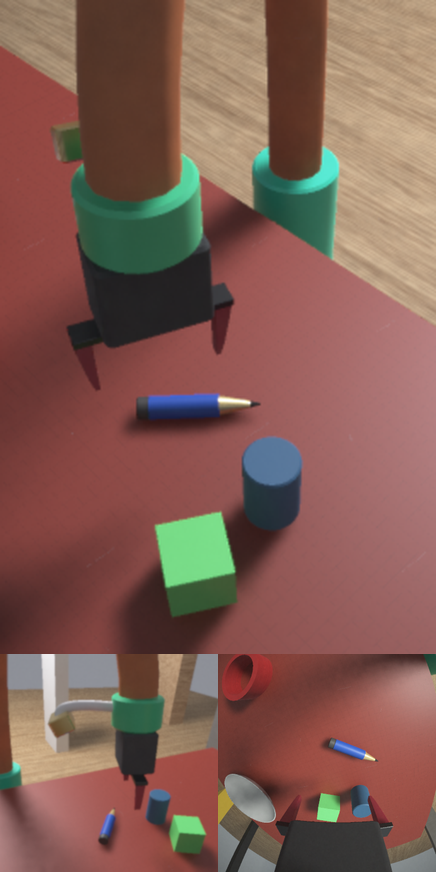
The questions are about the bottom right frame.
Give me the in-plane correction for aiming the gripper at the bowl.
left: 10.6 in, down: 5.1 in
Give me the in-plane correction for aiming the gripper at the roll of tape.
left: 4.9 in, up: 6.5 in
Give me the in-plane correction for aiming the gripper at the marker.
right: 1.0 in, up: 1.4 in
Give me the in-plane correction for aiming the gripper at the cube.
left: 0.5 in, down: 3.3 in
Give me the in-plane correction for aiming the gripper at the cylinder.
right: 1.9 in, down: 2.1 in
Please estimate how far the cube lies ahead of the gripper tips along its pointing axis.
about 2.5 in
